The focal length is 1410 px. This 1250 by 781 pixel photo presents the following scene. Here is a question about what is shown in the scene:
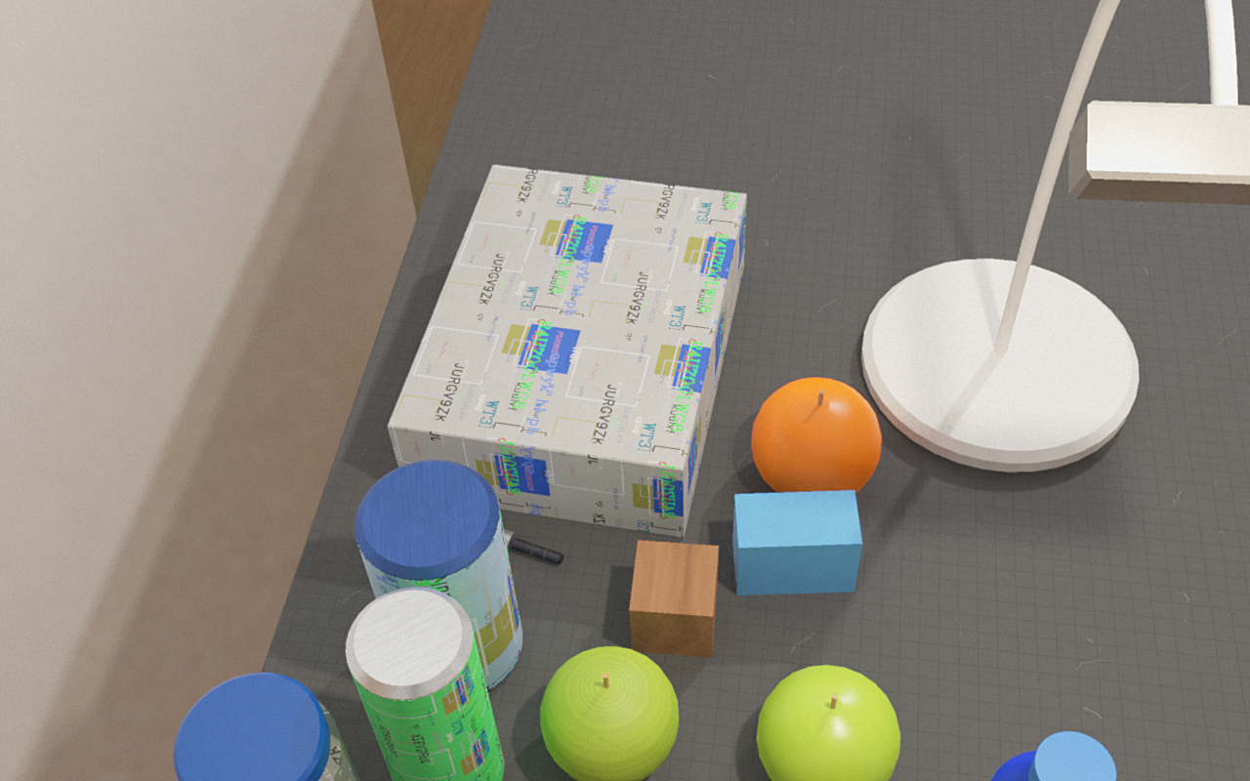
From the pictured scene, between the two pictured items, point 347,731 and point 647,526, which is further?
point 647,526

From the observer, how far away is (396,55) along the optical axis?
8.313 feet

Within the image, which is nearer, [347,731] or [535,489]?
[347,731]

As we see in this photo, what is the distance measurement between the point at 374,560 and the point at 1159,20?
0.75 m

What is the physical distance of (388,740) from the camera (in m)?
0.61

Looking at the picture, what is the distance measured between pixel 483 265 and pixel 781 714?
1.057ft

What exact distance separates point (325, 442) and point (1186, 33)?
1200 mm

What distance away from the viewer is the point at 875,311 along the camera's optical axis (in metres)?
0.85

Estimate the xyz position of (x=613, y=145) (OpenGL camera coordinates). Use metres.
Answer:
(-0.008, 0.170, -0.980)

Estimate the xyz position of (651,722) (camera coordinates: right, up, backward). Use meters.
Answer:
(0.012, -0.152, -0.646)

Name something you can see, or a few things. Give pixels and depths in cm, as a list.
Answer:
- can (425, 687): 57.2 cm
- cube (674, 598): 69.9 cm

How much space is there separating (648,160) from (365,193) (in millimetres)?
1040

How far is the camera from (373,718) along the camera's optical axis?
0.60 metres

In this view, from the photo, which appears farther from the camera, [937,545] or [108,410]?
[108,410]

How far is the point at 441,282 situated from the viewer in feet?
2.96

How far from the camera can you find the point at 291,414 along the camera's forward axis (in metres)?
1.72

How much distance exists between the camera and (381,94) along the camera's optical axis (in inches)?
77.32

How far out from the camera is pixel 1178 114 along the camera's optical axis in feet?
1.42
